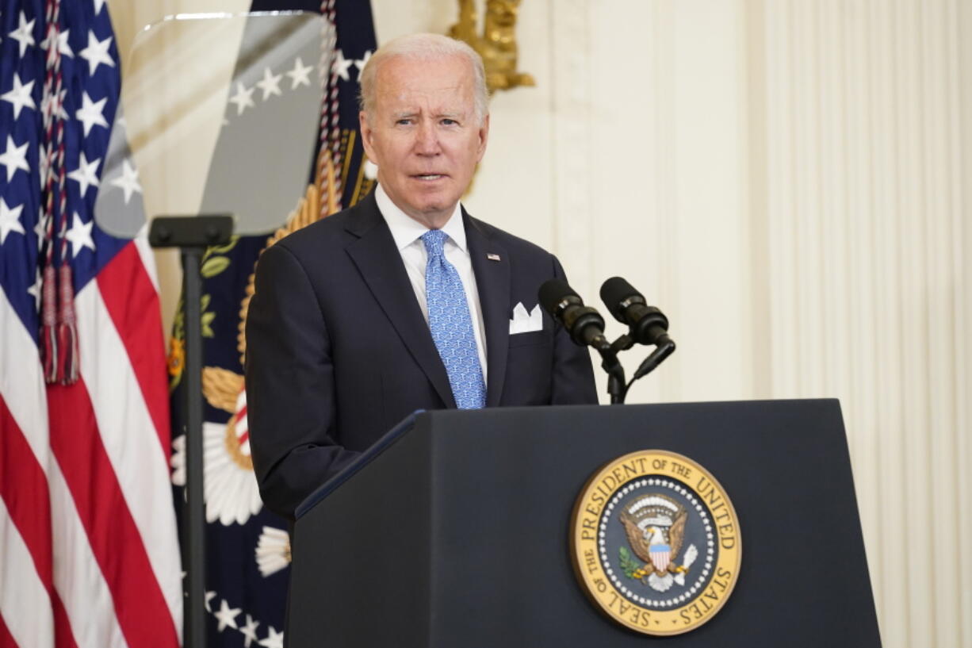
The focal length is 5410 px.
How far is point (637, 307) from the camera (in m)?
7.090
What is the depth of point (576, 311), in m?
7.076
